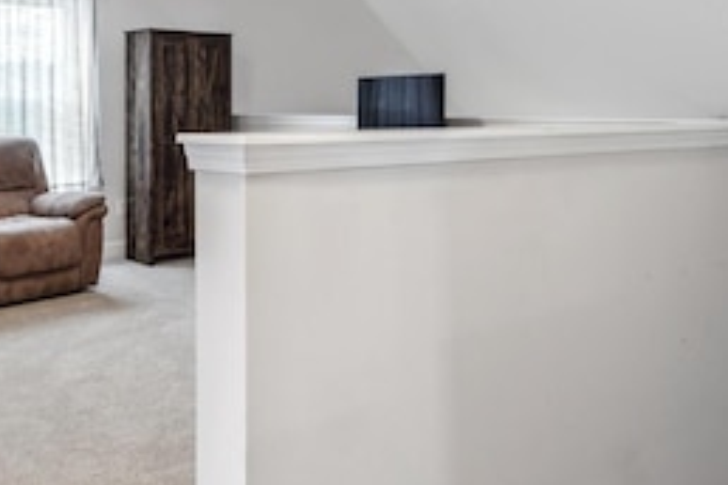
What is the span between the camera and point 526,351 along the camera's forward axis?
2311 mm

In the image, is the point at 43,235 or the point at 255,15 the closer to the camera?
the point at 43,235

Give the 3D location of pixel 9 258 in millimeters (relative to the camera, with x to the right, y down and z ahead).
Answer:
(-2107, 87, 4742)

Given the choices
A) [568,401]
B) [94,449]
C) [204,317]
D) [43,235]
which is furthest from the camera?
[43,235]

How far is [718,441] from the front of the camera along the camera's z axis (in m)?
3.07

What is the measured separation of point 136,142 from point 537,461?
14.8ft

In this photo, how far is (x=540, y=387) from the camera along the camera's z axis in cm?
237

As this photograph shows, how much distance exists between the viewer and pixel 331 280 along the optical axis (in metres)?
1.77

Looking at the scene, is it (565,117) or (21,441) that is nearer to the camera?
(21,441)

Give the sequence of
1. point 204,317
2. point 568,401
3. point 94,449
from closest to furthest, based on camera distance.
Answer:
1. point 204,317
2. point 568,401
3. point 94,449

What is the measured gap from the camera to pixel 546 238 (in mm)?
2320

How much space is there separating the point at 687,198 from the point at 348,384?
1.51 meters

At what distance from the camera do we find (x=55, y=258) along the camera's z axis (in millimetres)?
4949

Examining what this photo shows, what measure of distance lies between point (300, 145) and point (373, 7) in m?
5.95

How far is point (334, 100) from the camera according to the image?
7640 mm

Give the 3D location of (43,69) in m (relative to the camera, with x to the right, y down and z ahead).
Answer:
(-2.35, -1.26, 5.67)

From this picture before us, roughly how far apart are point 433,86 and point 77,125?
9.05 feet

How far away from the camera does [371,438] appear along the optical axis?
75.3 inches

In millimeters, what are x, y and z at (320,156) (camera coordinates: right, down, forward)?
(-96, -183, 1697)

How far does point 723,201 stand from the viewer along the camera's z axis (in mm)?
2963

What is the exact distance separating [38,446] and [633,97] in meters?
4.70

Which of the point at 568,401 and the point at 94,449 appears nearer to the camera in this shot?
the point at 568,401

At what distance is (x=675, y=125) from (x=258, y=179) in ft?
5.76
